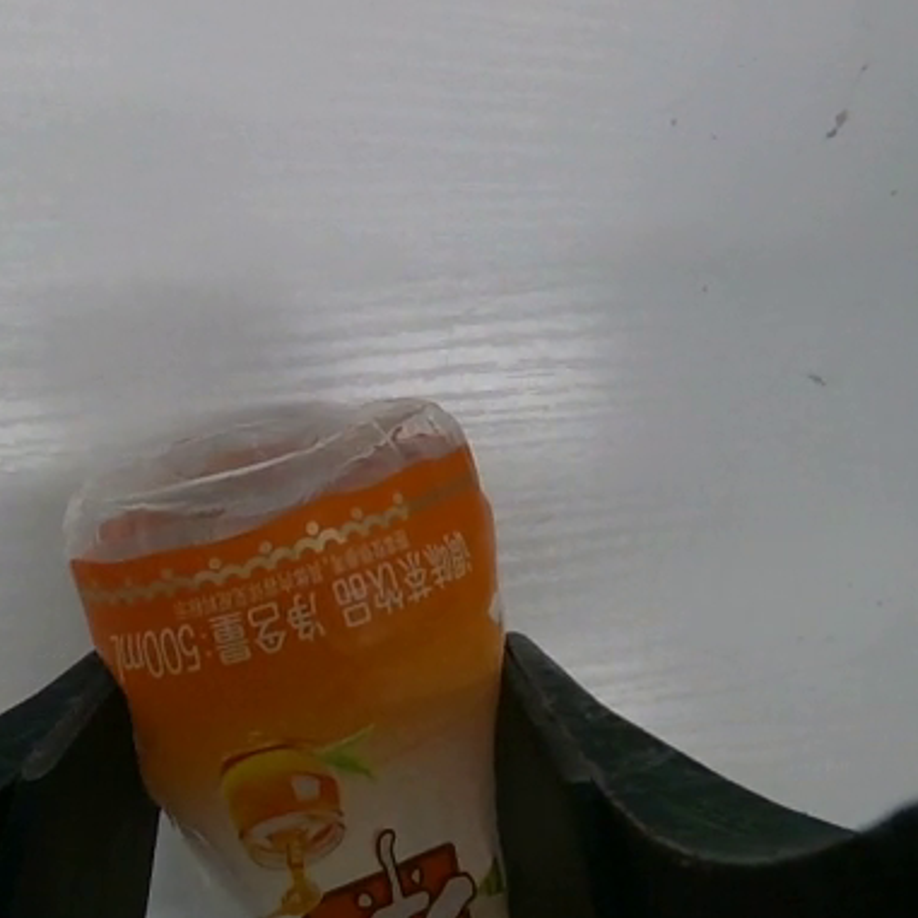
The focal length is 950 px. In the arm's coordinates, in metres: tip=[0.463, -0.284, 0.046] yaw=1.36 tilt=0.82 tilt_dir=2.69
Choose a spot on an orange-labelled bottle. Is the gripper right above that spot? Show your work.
Orange-labelled bottle: pixel (292, 651)
Going straight down, the gripper lands at: (333, 646)
Offset right in the image ≈ -0.013 m
Offset up in the image ≈ 0.007 m
Image right, in the arm's axes = (cos(yaw), sin(yaw)) = (cos(1.36), sin(1.36)) = (0.209, 0.978)
Image up, in the arm's axes = (-sin(yaw), cos(yaw)) = (-0.978, 0.209)
Move = offset right · image right + offset up · image up = -0.013 · (0.209, 0.978) + 0.007 · (-0.978, 0.209) = (-0.010, -0.011) m
New position = tip + move = (0.463, -0.284) + (-0.010, -0.011) = (0.453, -0.295) m
Distance to move = √((-0.010)² + (-0.011)²) = 0.015 m
Lined up (within 0.02 m)? 0.015 < 0.02, so yes
